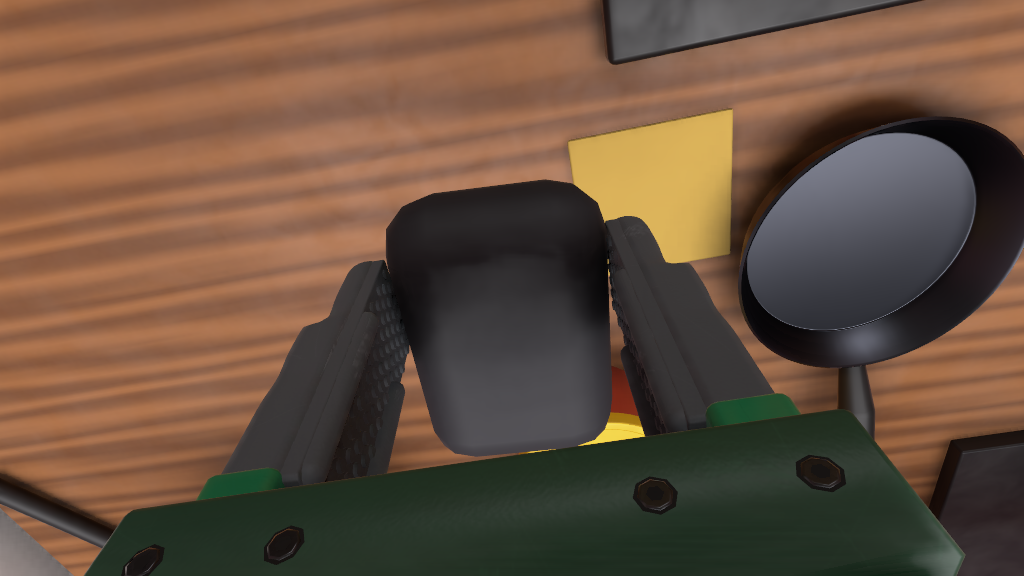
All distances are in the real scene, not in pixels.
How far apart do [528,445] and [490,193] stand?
0.079 m

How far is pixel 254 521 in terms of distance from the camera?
0.066 meters

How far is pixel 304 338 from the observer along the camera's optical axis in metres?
0.118

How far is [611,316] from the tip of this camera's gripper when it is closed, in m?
0.213

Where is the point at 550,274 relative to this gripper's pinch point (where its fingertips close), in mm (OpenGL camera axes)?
(12, 2, 23)

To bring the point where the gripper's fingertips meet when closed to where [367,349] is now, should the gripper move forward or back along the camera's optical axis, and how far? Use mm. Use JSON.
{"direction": "back", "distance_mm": 37}

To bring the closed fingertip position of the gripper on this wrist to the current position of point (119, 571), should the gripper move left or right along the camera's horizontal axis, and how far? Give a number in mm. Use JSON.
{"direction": "left", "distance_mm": 44}

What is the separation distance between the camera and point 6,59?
0.268 meters

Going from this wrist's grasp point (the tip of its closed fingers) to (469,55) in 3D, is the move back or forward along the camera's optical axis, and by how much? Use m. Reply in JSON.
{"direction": "forward", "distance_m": 0.116}

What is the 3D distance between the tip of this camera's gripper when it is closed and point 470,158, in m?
0.162

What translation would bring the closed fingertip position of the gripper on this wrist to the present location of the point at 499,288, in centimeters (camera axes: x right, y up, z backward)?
(0.0, -0.2, 2.1)

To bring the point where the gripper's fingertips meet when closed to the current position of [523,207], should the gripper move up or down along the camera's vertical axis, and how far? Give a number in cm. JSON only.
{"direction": "up", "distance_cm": 1.8}

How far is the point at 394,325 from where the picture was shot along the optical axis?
14.5 centimetres

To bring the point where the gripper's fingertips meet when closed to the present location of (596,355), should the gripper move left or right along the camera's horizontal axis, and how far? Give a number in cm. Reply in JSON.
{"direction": "right", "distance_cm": 2.7}

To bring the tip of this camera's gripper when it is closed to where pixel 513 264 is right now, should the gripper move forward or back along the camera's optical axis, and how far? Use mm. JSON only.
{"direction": "back", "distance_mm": 24}

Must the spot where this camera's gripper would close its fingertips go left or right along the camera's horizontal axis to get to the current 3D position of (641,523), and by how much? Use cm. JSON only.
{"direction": "right", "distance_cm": 1.7}

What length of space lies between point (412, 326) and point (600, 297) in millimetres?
51

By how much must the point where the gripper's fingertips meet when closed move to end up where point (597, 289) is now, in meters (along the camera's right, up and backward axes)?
(0.025, -0.002, 0.014)

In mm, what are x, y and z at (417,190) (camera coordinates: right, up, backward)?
(-55, 57, -307)

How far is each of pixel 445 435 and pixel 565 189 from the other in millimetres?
84
